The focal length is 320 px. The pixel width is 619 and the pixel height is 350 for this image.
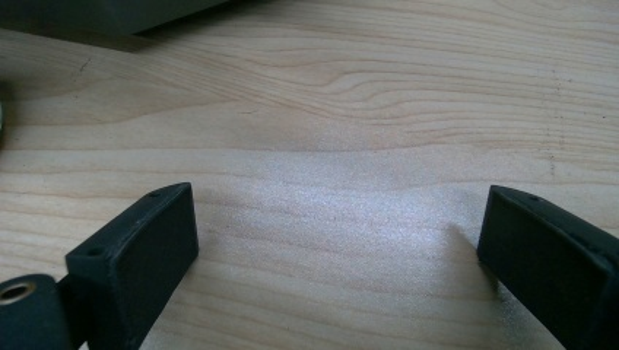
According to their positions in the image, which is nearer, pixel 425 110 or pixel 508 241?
pixel 508 241

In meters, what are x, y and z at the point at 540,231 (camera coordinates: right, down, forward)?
(0.052, 0.013, 0.071)

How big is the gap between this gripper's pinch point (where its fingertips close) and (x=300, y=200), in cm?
2.7

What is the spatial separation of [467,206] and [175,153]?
0.131 metres

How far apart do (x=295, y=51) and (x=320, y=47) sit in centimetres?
1.4

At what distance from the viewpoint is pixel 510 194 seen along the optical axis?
8.3 cm

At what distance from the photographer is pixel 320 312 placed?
0.378 ft

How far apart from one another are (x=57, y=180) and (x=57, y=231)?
25 mm

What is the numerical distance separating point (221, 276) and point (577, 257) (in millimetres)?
107

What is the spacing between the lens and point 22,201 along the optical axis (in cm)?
13.6

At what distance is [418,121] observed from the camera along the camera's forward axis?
153 millimetres

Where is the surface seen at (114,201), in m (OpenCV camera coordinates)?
(-0.083, 0.012, 0.134)

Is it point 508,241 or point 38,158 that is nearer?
point 508,241

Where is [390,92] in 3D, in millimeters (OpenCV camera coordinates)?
(41, -42, 161)

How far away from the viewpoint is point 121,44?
0.582ft

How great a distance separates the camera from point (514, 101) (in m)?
0.157

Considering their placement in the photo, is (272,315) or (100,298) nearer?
(100,298)

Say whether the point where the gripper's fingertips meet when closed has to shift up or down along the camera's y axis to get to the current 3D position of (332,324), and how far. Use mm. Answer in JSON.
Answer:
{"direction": "down", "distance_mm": 47}

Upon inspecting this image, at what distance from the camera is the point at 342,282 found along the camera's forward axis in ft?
0.394

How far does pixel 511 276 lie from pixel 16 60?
0.812 feet

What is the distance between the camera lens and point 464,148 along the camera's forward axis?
146 mm

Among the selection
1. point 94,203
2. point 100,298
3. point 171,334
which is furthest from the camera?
point 94,203

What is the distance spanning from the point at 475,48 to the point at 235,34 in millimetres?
134

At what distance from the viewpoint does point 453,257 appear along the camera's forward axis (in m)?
0.124

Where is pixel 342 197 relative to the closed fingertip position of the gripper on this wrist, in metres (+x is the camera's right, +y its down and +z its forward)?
(0.005, 0.003, 0.023)

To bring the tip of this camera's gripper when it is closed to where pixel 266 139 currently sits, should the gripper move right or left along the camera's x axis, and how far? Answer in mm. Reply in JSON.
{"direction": "left", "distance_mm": 29}

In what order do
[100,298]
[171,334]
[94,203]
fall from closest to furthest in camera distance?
[100,298] < [171,334] < [94,203]
